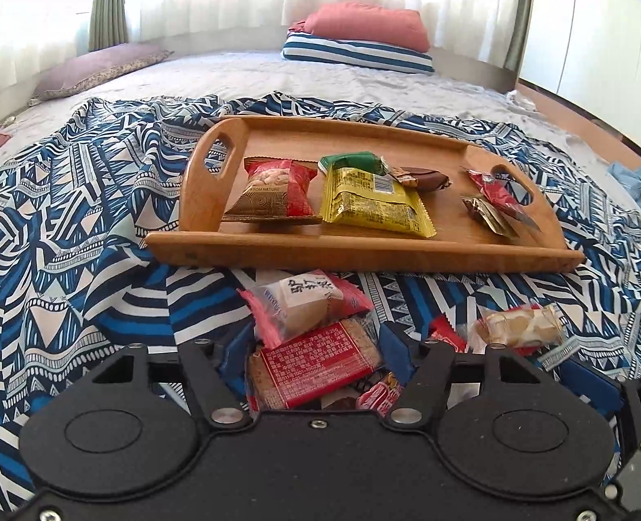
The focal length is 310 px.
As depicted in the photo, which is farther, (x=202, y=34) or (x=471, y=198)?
(x=202, y=34)

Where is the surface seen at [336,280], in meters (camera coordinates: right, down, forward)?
(0.010, 0.012, 0.182)

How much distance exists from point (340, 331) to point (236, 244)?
81 millimetres

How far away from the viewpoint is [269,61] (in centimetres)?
93.4

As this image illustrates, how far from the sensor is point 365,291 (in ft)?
0.635

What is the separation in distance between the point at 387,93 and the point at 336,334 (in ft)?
2.311

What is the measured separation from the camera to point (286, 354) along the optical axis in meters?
0.139

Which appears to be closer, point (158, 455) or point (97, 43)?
point (158, 455)

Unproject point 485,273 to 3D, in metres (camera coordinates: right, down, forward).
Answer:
(0.131, 0.011, 0.217)

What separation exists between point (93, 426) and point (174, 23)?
1793mm

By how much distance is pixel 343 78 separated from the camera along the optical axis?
0.743m

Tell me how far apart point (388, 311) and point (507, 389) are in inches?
4.71

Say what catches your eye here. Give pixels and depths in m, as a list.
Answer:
- yellow packet (374, 200): 0.234 m
- wooden tray (361, 251): 0.190 m
- patterned blanket (75, 249): 0.186 m
- pink-edged pastry packet (304, 305): 0.153 m
- peanut bag (275, 192): 0.194 m

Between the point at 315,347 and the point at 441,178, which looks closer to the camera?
the point at 315,347

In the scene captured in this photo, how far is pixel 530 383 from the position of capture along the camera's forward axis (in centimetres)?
6.8

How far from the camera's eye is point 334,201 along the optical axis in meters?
0.228

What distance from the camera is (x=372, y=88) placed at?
69.4cm

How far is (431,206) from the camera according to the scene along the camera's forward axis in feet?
0.866
